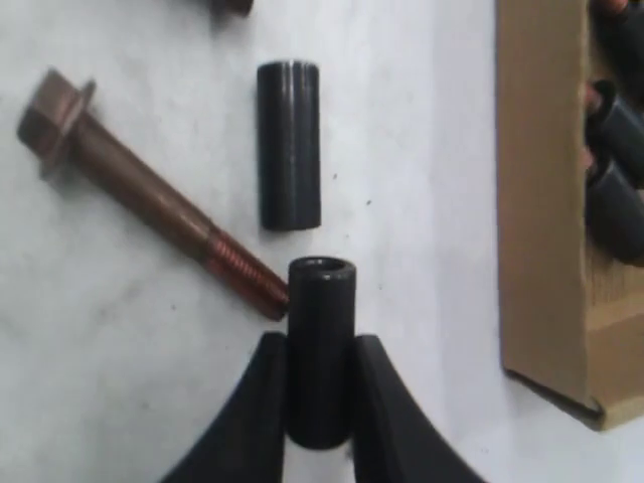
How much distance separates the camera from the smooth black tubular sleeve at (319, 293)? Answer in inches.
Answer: Around 4.3 in.
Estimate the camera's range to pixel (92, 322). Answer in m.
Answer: The camera is 0.143 m from pixel (92, 322).
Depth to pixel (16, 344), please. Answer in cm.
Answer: About 13.7 cm from the camera.
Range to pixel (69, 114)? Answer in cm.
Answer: Maybe 12.7 cm.
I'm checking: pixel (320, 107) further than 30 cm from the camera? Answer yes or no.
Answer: no
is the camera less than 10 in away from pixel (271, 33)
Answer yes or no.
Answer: yes
